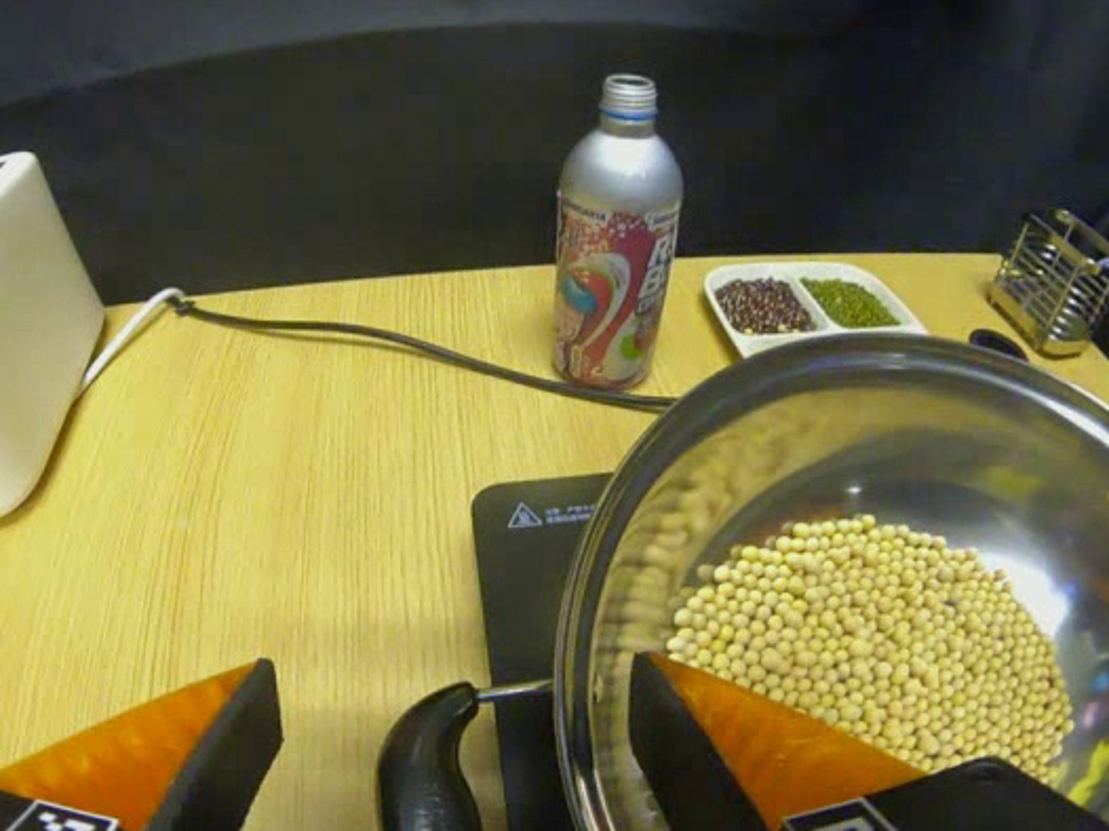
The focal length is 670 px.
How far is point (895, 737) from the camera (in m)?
0.16
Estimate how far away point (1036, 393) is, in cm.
18.9
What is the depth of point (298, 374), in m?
0.38
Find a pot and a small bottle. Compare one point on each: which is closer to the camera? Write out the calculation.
Pot: pixel (918, 431), depth ≈ 21.5 cm
Small bottle: pixel (616, 188), depth ≈ 26.9 cm
Comparison: 21.5 < 26.9
Closer to the camera: pot
